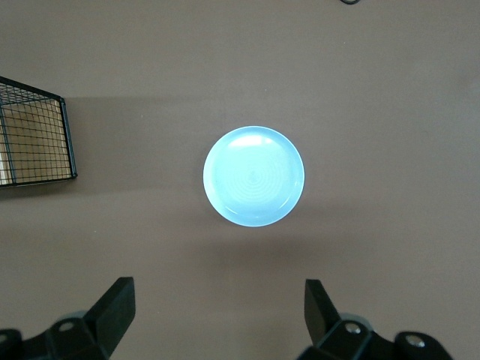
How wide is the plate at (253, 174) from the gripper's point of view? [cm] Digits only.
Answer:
18.4
